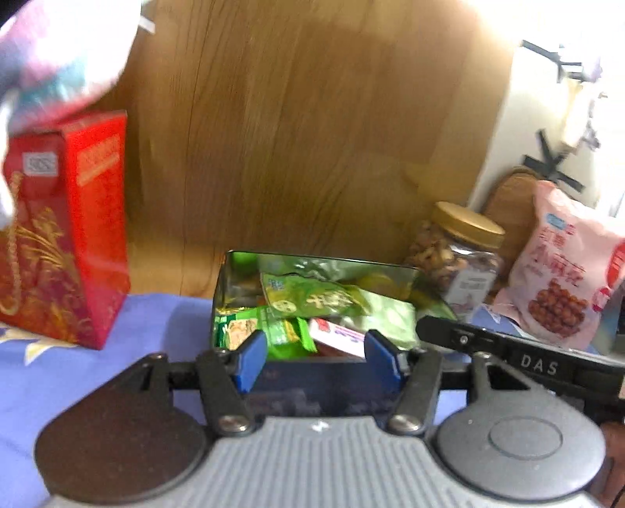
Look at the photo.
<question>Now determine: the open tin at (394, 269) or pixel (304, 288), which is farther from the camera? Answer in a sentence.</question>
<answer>The open tin at (394, 269) sits farther back.</answer>
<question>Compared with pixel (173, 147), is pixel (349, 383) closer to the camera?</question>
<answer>yes</answer>
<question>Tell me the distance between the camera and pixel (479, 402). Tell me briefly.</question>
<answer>Somewhere near 62 mm.</answer>
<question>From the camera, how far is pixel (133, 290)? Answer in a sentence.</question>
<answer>The depth is 277 mm.</answer>
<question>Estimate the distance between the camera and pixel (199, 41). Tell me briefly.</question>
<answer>194 mm or so.</answer>
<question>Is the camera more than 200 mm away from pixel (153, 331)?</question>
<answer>yes</answer>
